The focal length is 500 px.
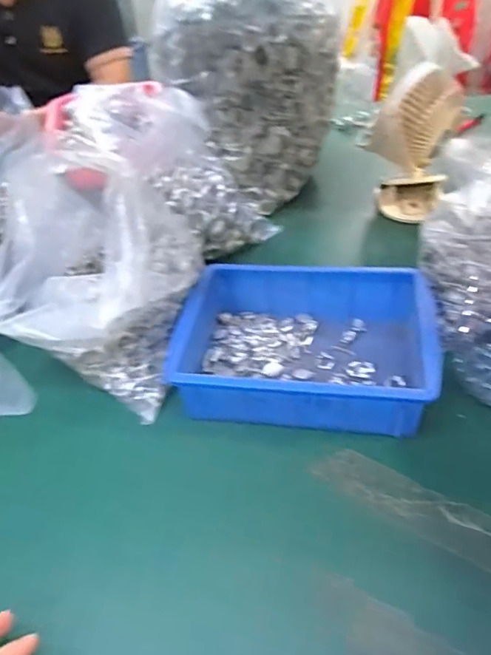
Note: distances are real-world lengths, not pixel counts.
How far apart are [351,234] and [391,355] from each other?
25.4 centimetres

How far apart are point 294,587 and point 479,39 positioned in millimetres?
2509

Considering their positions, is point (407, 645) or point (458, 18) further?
point (458, 18)

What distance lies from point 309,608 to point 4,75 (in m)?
1.222

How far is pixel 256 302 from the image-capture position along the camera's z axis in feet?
1.927

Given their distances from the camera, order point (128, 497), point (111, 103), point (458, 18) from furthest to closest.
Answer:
1. point (458, 18)
2. point (111, 103)
3. point (128, 497)

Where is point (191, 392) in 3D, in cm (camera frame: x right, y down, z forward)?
(-5.1, 6.1, 46.5)

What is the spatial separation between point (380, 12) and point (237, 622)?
100.75 inches

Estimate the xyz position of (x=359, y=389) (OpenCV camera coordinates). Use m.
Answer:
(0.099, 0.054, 0.432)

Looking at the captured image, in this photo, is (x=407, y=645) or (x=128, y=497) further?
(x=128, y=497)

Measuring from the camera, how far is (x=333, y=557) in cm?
42.8

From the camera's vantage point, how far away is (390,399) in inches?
16.59

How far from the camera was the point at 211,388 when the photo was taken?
454 millimetres

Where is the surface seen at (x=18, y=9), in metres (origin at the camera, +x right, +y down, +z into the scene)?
(-0.480, -0.673, 1.053)

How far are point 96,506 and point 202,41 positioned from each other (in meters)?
0.607

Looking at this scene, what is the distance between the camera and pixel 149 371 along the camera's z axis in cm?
52.1

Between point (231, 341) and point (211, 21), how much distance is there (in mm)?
432

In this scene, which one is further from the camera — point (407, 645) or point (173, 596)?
point (173, 596)

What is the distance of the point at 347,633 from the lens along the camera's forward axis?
0.398 metres

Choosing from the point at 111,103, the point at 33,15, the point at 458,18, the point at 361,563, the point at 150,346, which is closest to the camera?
the point at 361,563

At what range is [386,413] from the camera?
44.5 centimetres

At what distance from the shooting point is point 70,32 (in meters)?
1.088

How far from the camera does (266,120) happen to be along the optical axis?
0.714 meters
